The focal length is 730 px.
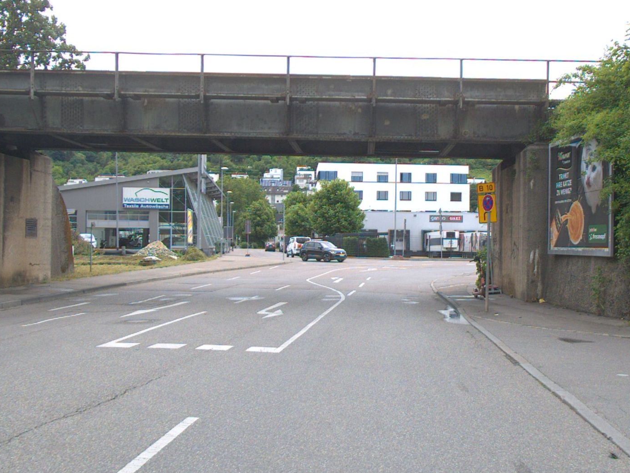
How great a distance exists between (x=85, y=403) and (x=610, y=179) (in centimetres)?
1187

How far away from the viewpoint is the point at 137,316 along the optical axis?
16649mm

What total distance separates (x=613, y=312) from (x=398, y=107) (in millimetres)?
8634

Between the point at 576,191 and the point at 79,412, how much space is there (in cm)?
1388

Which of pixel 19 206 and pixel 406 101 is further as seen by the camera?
pixel 19 206

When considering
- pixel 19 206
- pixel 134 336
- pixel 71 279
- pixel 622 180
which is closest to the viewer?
pixel 134 336

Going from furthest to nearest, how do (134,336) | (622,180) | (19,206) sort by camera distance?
(19,206) > (622,180) > (134,336)

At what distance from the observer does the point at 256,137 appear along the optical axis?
21.4m

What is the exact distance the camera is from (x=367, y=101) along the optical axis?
20.8 meters

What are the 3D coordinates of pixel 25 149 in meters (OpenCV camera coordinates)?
(-10.08, -2.89, 25.97)

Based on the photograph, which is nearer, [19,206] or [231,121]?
[231,121]

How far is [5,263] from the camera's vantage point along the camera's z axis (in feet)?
77.5

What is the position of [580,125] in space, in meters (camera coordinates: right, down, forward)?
(6.10, -2.44, 16.56)

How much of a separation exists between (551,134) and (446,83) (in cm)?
333

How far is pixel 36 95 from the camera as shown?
21.4m

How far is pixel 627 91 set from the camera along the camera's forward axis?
54.0 ft

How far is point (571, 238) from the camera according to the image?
59.0 ft

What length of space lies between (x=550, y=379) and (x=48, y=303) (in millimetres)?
16775

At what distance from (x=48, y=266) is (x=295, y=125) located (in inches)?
443

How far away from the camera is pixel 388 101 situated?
20.9 meters

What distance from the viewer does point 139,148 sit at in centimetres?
2594

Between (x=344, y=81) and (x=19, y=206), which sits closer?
(x=344, y=81)

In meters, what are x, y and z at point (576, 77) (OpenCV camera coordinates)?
(6.62, -3.85, 18.25)
